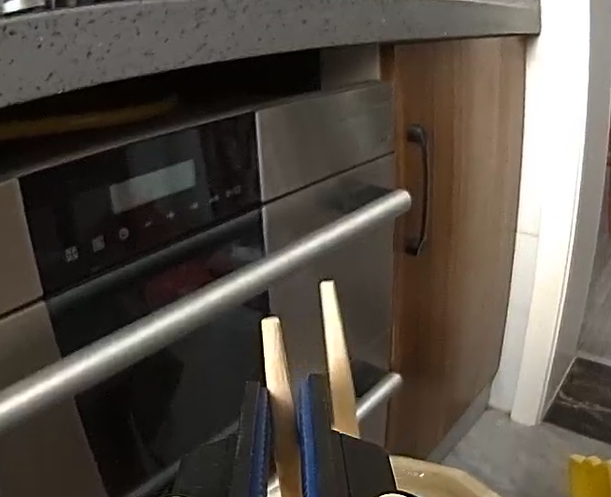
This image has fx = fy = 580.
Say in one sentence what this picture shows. It shows a gripper with two pale wooden-looking sticks in front of a stainless steel built-in appliance and a wood-look cabinet under a grey speckled counter.
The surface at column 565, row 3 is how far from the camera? 0.779 metres
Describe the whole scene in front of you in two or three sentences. I'm facing a built-in stainless steel and black glass appliance with long metal bar handles, set under a speckled grey countertop beside a brown wood-look cabinet door. My gripper holds two pale, tapered sticks pointing up, with part of a cream-coloured object below them. On the right there is a white door frame or wall edge, a grey floor and a bit of something yellow in the corner.
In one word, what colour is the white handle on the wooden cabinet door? Black
